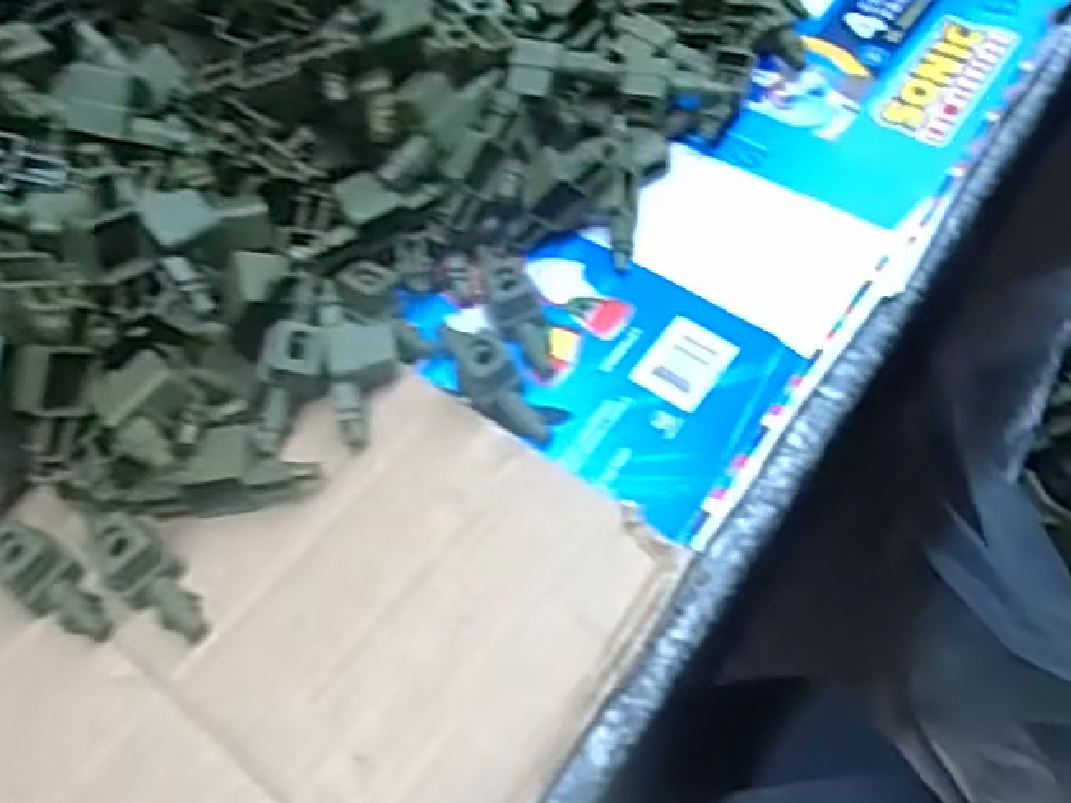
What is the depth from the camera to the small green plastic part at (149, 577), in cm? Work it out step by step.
Opposite edges: (97, 515), (196, 642)
Physical size parallel to the image plane ~ 5.3 cm
Size in the image = sqrt((196 - 97)**2 + (642 - 515)**2) = 161 px
Focal length ~ 1050 px
Depth = focal length * physical size / size in the image = 1050 * 5.3 / 161 = 34.6 cm
